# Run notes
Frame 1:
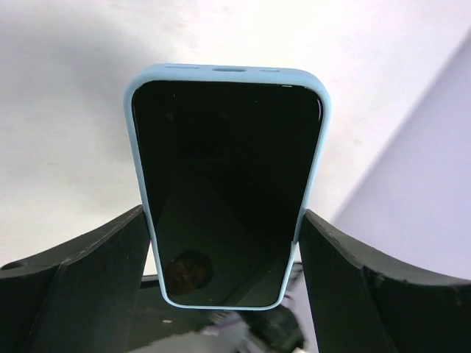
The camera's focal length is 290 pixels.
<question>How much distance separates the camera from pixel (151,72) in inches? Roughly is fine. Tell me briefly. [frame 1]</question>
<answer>The camera is separated from pixel (151,72) by 4 inches.</answer>
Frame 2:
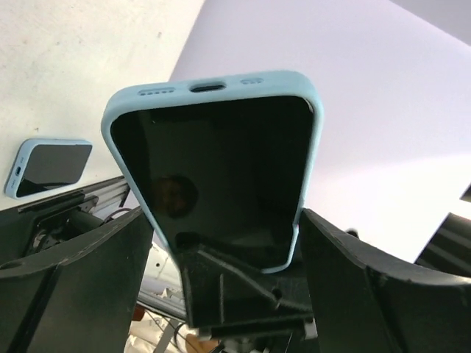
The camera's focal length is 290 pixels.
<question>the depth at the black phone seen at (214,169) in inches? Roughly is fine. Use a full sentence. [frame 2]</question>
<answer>The z-distance from the camera to the black phone seen at (214,169) is 4 inches.</answer>
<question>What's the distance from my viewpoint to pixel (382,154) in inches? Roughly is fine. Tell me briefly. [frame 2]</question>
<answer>The scene depth at pixel (382,154) is 33 inches.</answer>
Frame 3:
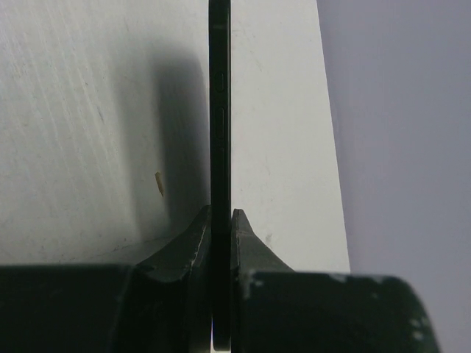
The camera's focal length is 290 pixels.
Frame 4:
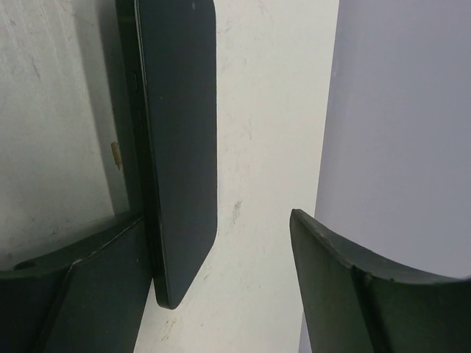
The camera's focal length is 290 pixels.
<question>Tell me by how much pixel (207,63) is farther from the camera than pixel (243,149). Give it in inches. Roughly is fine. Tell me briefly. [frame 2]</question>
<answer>Relative to pixel (243,149), pixel (207,63) is further back by 27 inches.</answer>
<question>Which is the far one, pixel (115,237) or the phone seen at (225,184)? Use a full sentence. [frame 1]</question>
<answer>Seen from the camera, of pixel (115,237) and the phone seen at (225,184) the further one is the phone seen at (225,184).</answer>
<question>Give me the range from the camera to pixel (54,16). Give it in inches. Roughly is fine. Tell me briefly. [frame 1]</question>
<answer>The camera sees pixel (54,16) at a depth of 7 inches.</answer>
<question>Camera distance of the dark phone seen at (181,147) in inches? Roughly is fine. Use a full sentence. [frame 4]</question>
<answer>The dark phone seen at (181,147) appears at a camera distance of 5 inches.</answer>
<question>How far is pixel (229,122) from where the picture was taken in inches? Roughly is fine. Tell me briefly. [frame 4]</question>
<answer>Along the camera's viewing axis, pixel (229,122) is 8 inches out.</answer>
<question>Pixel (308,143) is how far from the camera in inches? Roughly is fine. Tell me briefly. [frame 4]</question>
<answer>Pixel (308,143) lies at roughly 15 inches from the camera.</answer>
